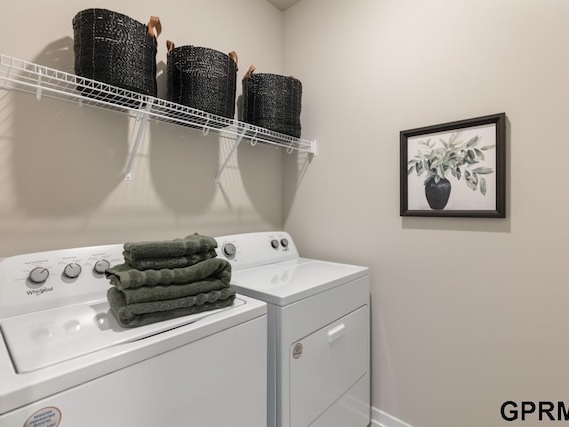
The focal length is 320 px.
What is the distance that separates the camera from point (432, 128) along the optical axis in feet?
4.67

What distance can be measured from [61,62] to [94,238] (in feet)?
2.21

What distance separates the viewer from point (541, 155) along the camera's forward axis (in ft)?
3.83

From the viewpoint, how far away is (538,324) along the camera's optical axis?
3.91ft

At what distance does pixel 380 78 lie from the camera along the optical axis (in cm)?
163

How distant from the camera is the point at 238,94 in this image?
181 cm

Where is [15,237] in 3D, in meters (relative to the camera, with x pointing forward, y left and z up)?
(1.16, 0.93, -0.08)

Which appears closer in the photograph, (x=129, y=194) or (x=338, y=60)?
(x=129, y=194)

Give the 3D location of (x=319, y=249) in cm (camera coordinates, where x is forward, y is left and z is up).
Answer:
(191, -21, -22)

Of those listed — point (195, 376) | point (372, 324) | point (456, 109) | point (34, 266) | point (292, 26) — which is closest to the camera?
point (195, 376)

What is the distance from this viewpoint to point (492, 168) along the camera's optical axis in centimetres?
127

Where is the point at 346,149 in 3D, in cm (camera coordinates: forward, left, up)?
(176, -35, 35)

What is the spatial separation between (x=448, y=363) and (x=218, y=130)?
154cm

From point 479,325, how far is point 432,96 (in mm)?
1033

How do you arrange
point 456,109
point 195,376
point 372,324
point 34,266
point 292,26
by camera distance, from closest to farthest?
point 195,376 < point 34,266 < point 456,109 < point 372,324 < point 292,26

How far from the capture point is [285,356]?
1.13 meters

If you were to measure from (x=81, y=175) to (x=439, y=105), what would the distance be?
1547 mm

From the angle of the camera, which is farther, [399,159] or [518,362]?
[399,159]

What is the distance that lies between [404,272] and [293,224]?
768 mm

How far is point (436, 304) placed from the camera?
145cm

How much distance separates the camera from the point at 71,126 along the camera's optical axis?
1273 millimetres

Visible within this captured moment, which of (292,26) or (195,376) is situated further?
(292,26)

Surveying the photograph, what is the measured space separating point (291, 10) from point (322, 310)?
6.16 feet
